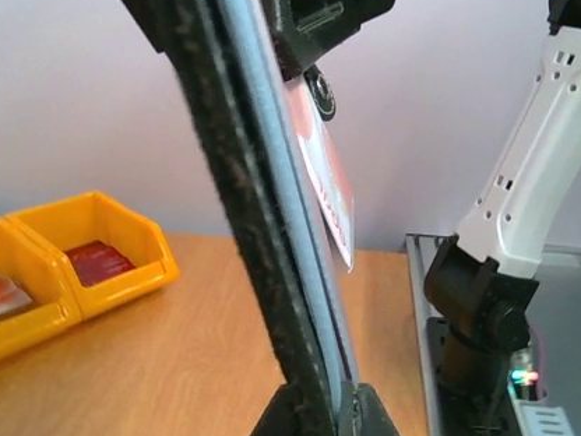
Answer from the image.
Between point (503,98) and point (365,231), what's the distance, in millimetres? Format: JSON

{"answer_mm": 266}

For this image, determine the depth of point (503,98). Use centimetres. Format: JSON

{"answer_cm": 70.6}

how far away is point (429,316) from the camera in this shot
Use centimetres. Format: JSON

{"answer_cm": 62.9}

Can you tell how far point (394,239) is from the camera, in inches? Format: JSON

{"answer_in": 31.9}

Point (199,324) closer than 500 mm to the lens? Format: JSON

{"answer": false}

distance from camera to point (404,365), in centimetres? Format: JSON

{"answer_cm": 55.6}

